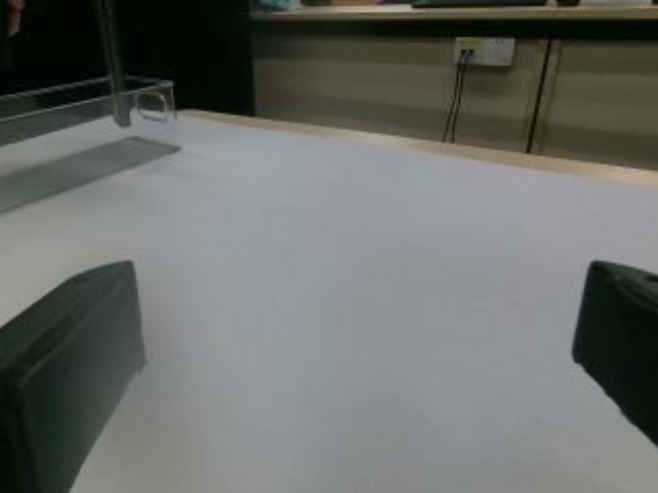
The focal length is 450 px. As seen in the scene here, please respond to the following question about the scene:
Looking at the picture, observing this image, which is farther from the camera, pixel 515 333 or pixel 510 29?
pixel 510 29

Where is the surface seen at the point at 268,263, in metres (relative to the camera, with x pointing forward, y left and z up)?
(0.286, 0.039, -0.011)

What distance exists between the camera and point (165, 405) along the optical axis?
0.621 ft

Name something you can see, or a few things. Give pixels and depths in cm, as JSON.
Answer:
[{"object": "white tabletop", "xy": [375, 268], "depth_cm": 27.7}, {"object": "tray", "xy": [15, 144], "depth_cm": 35.3}]

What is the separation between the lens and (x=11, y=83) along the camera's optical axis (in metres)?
0.932

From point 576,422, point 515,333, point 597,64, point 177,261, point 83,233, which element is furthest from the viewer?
point 597,64

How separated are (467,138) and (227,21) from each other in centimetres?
87.2

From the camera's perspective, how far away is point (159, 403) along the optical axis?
19.0cm

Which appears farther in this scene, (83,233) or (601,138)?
(601,138)

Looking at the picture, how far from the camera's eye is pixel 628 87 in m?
1.310

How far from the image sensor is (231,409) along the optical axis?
18.6cm

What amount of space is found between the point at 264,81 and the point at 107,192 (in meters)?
1.508

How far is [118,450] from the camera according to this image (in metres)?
0.170

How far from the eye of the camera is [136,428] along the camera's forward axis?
0.179m

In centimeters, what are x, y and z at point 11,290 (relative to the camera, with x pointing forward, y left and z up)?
(26.6, 19.5, -2.7)

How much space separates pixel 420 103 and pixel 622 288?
62.48 inches

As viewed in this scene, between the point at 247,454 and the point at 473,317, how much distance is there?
0.132m

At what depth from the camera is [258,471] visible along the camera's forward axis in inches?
6.41
